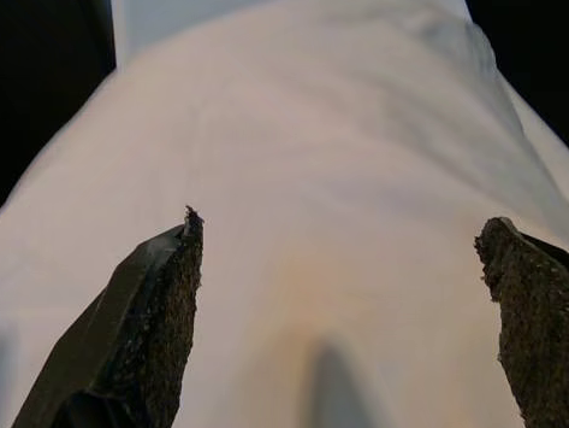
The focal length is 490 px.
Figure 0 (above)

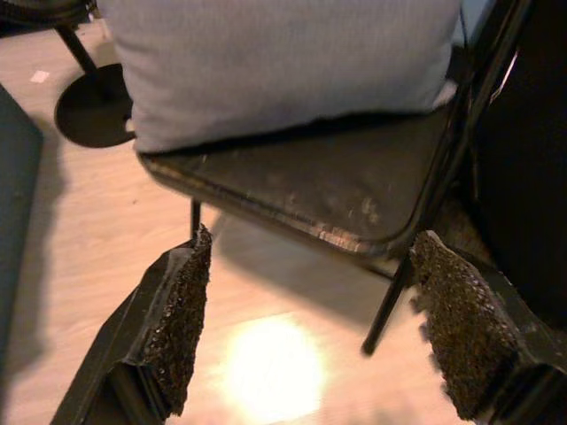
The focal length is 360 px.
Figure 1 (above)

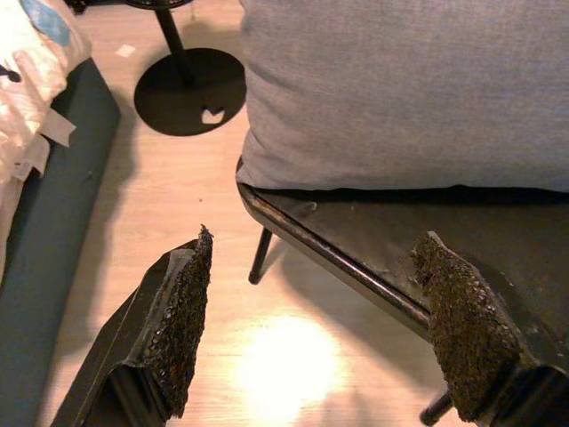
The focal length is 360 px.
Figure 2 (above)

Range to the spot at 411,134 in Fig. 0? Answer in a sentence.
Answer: The spot at 411,134 in Fig. 0 sits about 21.2 cm away.
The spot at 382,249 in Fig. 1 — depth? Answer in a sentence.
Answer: It's 37.7 cm away.
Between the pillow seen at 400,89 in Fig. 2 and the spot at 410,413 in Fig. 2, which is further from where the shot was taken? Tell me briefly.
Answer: Probably the spot at 410,413 in Fig. 2.
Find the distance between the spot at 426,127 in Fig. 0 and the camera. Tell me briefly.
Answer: Close to 22.0 cm.
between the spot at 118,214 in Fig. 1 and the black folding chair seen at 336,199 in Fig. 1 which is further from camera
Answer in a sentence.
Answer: That would be the spot at 118,214 in Fig. 1.
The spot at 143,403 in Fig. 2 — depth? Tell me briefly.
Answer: Estimated at 7.1 cm.
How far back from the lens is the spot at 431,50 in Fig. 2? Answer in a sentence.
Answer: I'd estimate 23.6 cm.
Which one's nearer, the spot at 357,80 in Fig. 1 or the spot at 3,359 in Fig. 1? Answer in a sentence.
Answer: The spot at 357,80 in Fig. 1 sits closer.
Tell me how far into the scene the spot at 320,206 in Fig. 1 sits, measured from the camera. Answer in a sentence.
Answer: The spot at 320,206 in Fig. 1 sits about 39.8 cm away.
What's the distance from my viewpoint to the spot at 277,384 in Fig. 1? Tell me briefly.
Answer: Around 67.9 cm.
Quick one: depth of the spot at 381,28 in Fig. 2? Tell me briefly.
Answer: Depth: 23.4 cm.
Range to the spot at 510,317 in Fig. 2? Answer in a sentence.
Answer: I'd estimate 7.1 cm.
